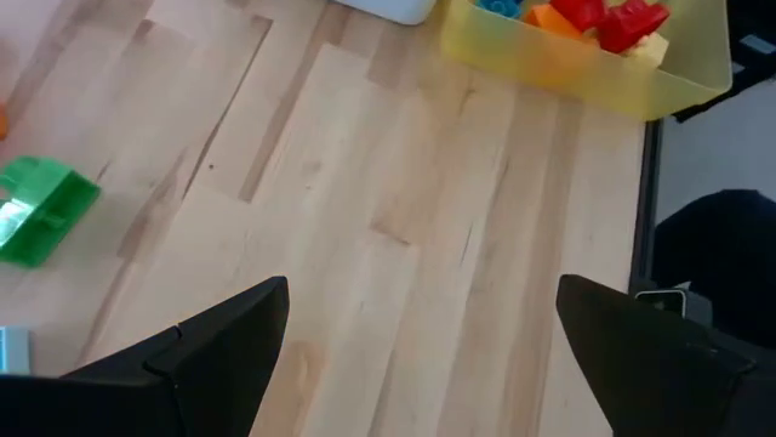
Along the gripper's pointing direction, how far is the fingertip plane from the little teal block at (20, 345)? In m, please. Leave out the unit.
0.090
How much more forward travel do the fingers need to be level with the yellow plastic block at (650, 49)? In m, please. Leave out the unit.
0.310
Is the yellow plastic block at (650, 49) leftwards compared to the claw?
No.
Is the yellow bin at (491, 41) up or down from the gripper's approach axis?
up
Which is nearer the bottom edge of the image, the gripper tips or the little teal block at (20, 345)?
The little teal block at (20, 345).
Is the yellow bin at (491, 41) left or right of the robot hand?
right
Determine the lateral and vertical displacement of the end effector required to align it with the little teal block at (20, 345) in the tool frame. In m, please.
left: 0.225 and down: 0.089
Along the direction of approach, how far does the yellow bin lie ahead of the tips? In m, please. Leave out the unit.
0.266
